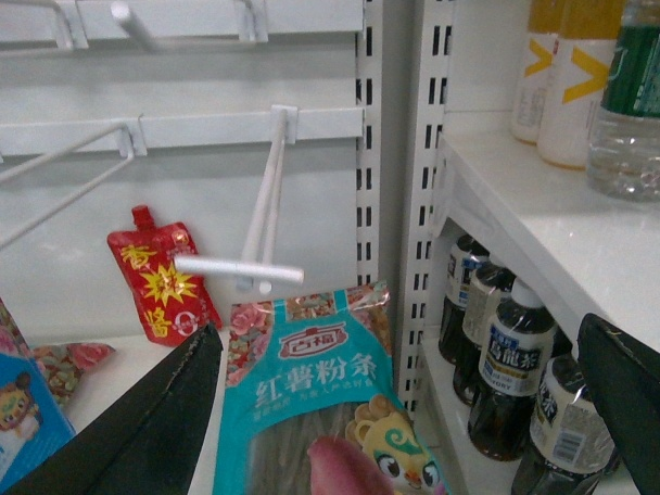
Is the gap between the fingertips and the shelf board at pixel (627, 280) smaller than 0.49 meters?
yes

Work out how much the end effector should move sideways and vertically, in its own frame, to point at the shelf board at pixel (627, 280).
right: 0.143 meters; down: 0.070 meters

